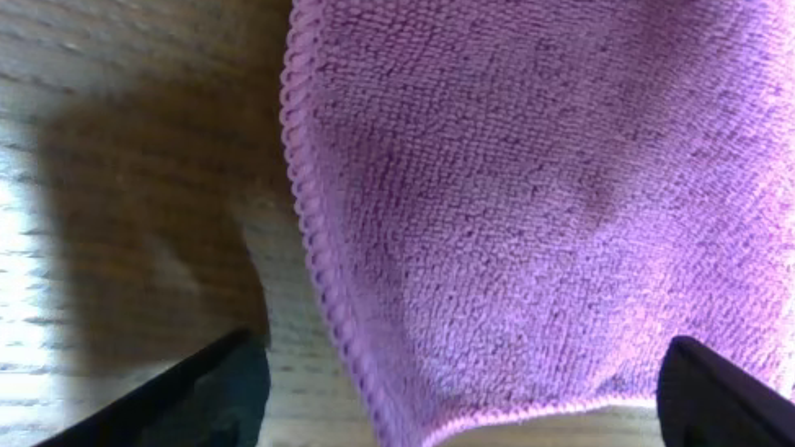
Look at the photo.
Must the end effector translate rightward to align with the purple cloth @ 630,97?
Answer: yes
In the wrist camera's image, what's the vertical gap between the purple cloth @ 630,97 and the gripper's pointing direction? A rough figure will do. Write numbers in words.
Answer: up by four centimetres
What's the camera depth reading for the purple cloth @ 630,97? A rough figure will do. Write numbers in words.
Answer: eleven centimetres
